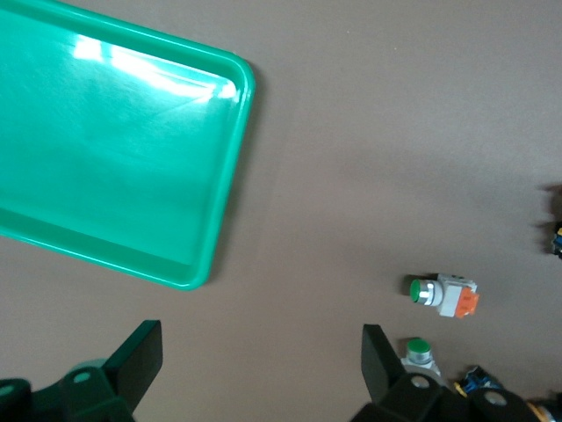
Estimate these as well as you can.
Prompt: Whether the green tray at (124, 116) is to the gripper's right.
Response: No

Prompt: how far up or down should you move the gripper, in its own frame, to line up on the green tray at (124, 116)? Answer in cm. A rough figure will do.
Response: Up by 15 centimeters

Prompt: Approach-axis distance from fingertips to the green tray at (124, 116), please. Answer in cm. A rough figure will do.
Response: 21 centimeters

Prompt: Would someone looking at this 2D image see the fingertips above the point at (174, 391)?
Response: Yes

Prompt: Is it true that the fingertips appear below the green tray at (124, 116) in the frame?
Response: Yes

